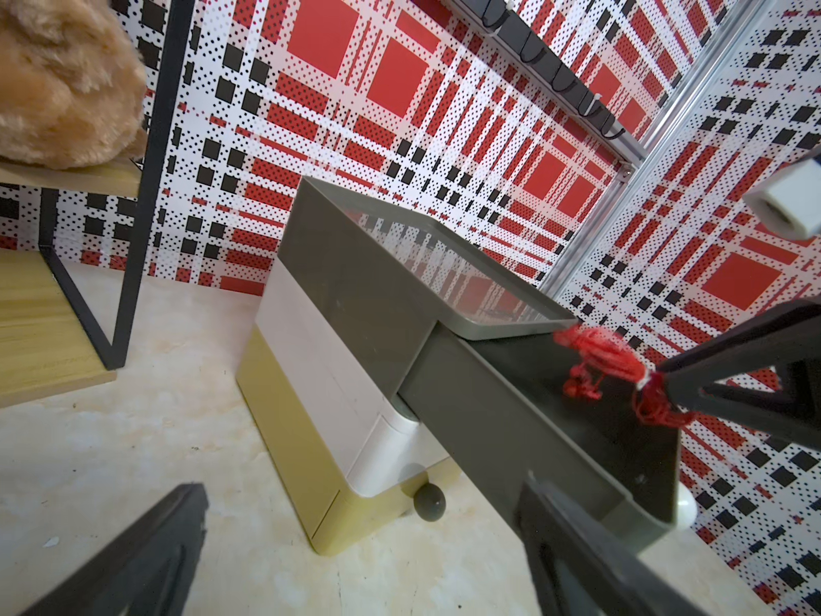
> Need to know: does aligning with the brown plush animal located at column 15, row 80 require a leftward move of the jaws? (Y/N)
Y
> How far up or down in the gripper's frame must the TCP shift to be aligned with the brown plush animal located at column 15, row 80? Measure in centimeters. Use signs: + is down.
-10
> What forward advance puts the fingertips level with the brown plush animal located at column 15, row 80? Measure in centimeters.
11
